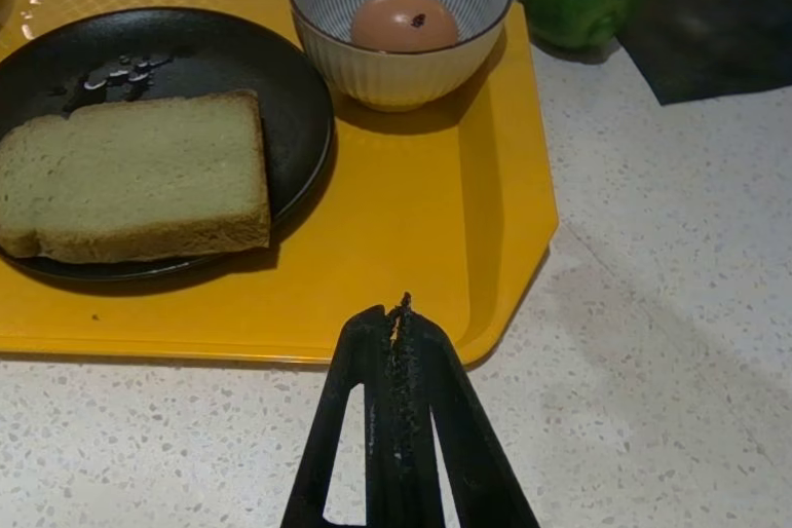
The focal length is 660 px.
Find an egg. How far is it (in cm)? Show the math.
Pixel: (403, 22)
Edge pixels: (352, 23), (455, 23)
Size in the image = 455 - 352 = 103 px
Actual size ≈ 5.6 cm
Depth = focal length * actual size / size in the image = 660 * 5.6 / 103 = 35.9 cm
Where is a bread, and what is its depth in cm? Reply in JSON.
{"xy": [124, 181], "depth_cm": 31.3}
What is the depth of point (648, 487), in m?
0.276
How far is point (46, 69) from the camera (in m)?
0.387
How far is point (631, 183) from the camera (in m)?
0.359
